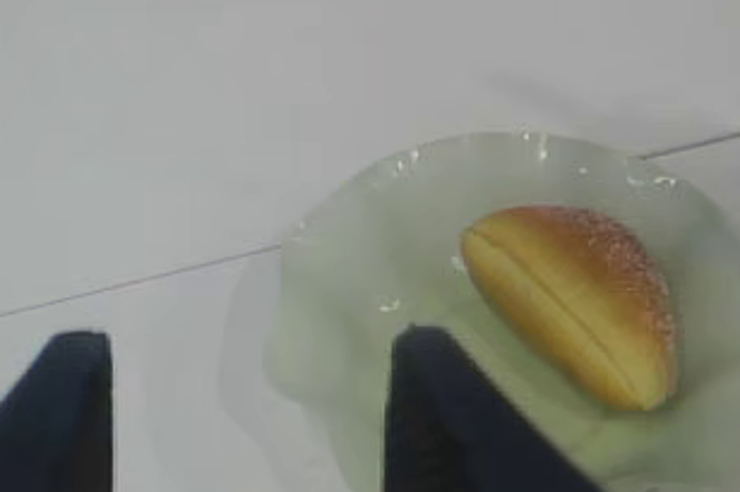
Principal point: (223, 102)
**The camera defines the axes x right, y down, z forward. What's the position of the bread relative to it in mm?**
(149, 75, 516)

